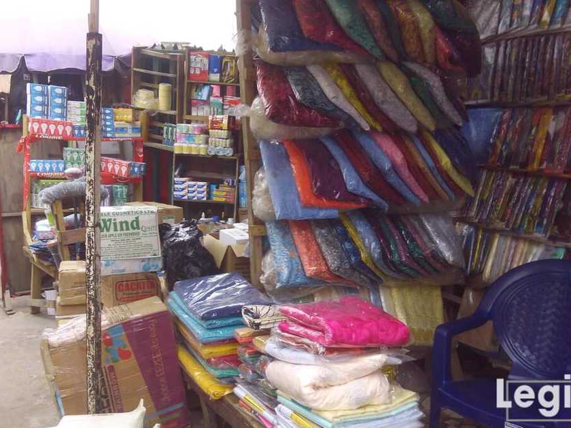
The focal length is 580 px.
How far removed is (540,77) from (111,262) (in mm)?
2500

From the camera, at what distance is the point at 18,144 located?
204 inches

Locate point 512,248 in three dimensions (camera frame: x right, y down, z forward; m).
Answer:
(1.27, 0.20, 3.33)

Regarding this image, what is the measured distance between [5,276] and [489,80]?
4.26 meters

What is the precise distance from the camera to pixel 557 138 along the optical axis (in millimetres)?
3128

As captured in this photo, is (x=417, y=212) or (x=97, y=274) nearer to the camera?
(x=97, y=274)

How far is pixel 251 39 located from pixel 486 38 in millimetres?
1496

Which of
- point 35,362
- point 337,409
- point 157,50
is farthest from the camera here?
point 157,50

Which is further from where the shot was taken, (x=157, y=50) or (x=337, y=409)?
(x=157, y=50)

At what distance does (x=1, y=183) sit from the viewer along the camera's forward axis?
518 cm

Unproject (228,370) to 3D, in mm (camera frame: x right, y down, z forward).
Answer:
(-261, 719, 2674)

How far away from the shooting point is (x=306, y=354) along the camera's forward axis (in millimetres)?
2143

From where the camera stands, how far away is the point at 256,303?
277cm

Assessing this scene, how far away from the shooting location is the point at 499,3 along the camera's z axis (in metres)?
3.41

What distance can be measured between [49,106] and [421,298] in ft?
13.2

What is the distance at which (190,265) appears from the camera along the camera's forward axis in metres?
3.45

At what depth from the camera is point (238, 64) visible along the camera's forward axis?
2945 mm

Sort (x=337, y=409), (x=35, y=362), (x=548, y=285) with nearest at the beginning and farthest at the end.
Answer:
(x=337, y=409)
(x=548, y=285)
(x=35, y=362)

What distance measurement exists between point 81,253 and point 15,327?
855 mm

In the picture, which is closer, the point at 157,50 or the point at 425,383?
the point at 425,383

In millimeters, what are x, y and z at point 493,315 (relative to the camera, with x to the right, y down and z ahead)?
(941, 461, 2702)

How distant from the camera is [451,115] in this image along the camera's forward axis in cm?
295

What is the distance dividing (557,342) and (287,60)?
5.54 ft
